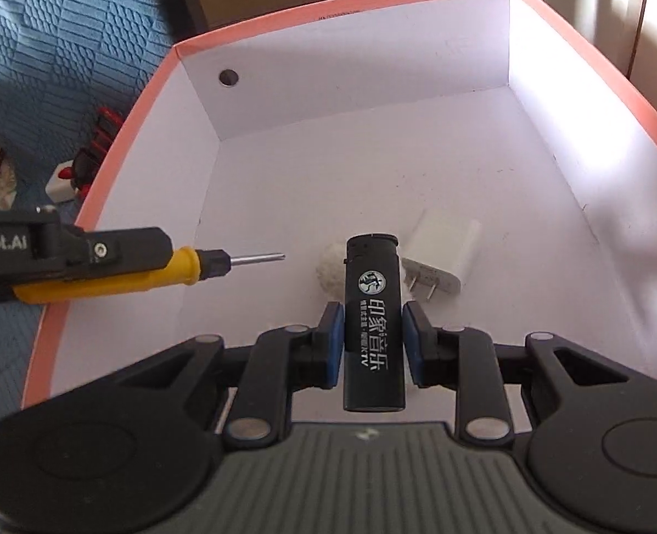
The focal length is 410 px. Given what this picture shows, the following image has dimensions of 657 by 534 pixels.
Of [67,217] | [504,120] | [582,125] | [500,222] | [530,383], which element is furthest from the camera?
[67,217]

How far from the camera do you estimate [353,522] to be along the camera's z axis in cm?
4.4

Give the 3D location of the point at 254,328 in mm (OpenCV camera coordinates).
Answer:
(-50, 42, 272)

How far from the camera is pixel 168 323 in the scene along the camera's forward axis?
10.67 inches

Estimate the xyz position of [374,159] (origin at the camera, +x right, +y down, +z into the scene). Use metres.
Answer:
(0.038, -0.090, 0.332)

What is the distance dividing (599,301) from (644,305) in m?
0.034

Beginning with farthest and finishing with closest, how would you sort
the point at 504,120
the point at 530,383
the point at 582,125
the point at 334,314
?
the point at 504,120
the point at 582,125
the point at 334,314
the point at 530,383

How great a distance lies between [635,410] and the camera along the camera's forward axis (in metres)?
0.052

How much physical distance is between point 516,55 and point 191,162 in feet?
0.998

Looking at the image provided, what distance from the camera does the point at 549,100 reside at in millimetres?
262

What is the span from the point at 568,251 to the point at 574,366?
0.205 m

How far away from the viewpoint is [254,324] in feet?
0.899

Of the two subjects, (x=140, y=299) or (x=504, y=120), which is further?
(x=504, y=120)

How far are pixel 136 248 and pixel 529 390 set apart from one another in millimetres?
145

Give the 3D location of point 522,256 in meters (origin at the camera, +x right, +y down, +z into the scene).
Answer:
(0.130, -0.005, 0.252)

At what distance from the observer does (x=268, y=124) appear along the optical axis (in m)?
0.382

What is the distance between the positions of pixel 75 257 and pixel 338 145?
274 mm

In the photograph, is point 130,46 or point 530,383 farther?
point 130,46

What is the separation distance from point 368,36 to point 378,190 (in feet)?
0.445

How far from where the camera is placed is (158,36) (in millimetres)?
320

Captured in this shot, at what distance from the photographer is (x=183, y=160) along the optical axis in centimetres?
31.6

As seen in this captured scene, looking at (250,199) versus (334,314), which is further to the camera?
(250,199)

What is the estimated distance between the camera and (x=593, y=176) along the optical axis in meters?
0.223
